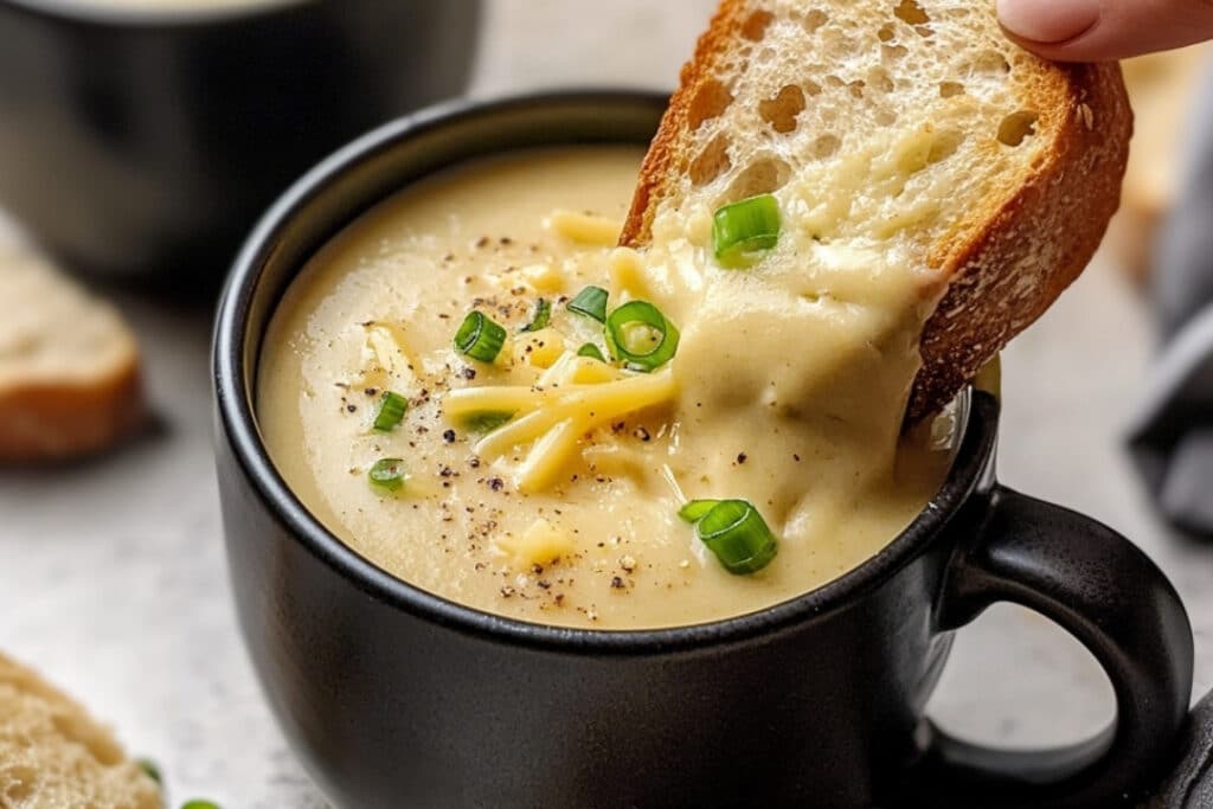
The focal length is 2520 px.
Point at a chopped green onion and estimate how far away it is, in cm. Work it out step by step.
Pixel: (738, 537)
Edge pixels: (700, 501), (769, 563)
Size in pixels = √((769 − 700)² + (563 − 501)²) = 93 px
True size ≈ 1.2 cm
Distance from the camera = focal length × true size / size in pixels = 2520 × 1.2 / 93 = 32.5 cm
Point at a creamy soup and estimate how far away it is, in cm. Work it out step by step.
Pixel: (577, 423)
Edge pixels: (262, 360), (947, 443)
Size in pixels = √((947 − 262)² + (443 − 360)²) = 690 px
True size ≈ 9.3 cm
Distance from the camera = focal length × true size / size in pixels = 2520 × 9.3 / 690 = 34.0 cm
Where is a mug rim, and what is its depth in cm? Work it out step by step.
Pixel: (454, 611)
Edge pixels: (223, 302), (872, 588)
Size in pixels = √((872 − 223)² + (588 − 302)²) = 709 px
True size ≈ 9.3 cm
Distance from the camera = focal length × true size / size in pixels = 2520 × 9.3 / 709 = 33.1 cm
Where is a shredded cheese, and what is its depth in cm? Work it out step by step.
Pixel: (557, 412)
Edge pixels: (448, 417), (673, 378)
Size in pixels = √((673 − 448)² + (417 − 378)²) = 228 px
True size ≈ 3.1 cm
Distance from the camera = focal length × true size / size in pixels = 2520 × 3.1 / 228 = 34.3 cm
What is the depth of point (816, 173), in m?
0.35
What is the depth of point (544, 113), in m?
0.40
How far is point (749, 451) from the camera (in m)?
0.34
